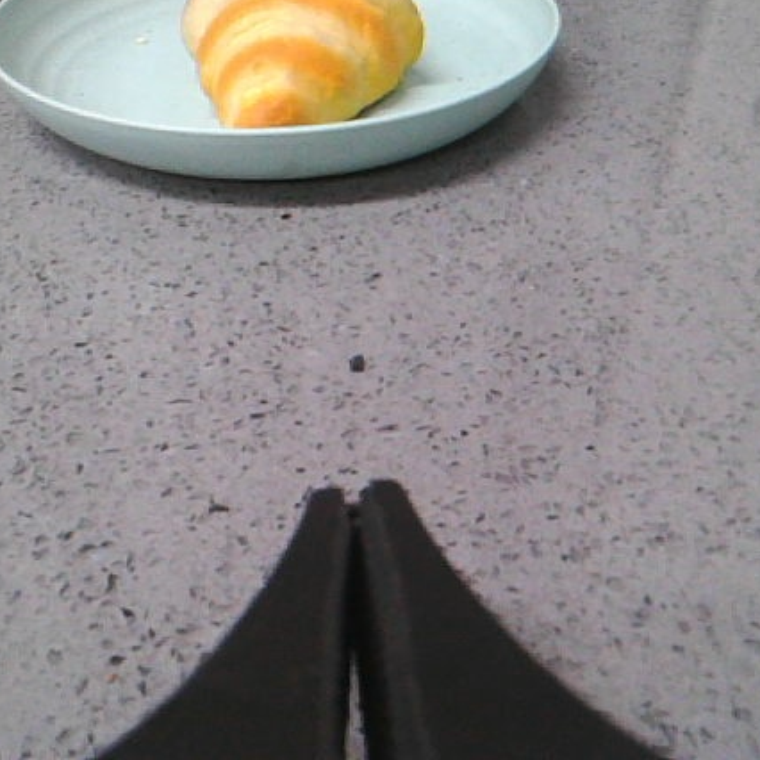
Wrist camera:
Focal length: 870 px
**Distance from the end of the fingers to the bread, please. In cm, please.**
That's about 20.1 cm.

